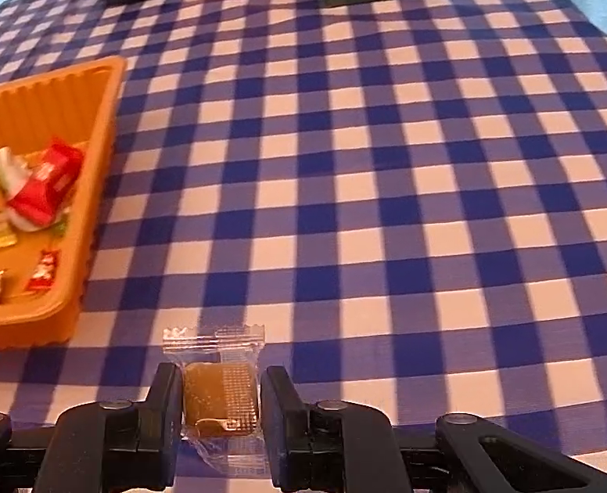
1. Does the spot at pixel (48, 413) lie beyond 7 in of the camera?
yes
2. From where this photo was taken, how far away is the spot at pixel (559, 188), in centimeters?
38.1 cm
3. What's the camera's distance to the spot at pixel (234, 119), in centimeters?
48.0 cm
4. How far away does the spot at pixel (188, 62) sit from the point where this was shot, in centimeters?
55.2 cm
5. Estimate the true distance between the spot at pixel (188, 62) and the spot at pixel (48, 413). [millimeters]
374 mm
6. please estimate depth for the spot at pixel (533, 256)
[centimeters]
34.6 cm
